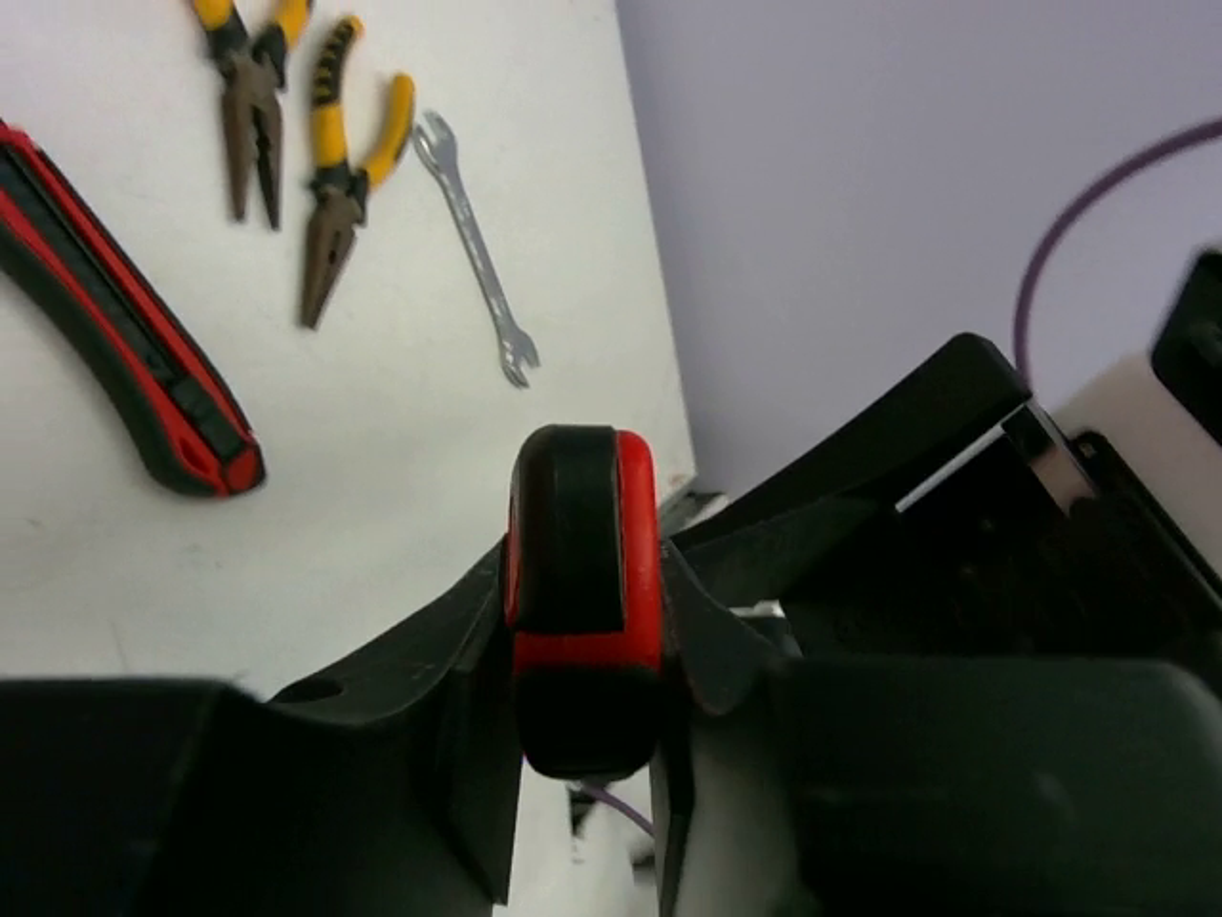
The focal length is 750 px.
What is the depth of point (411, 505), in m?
0.395
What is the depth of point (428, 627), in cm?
9.5
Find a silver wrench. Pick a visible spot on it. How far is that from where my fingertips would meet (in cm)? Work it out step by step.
Where the fingertips would meet: at (586, 550), depth ≈ 14.9 cm
Silver wrench: at (434, 144), depth ≈ 43.2 cm
Ahead = object depth - fingertip depth = 43.2 - 14.9 = 28.3 cm
Right of the fingertips ≈ -10.0 cm
Down from the fingertips ≈ -20.5 cm
Total distance = √(ahead² + right² + down²) = √(28.3² + (-10.0)² + (-20.5)²) = 36.3 cm
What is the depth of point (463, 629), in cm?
9.4
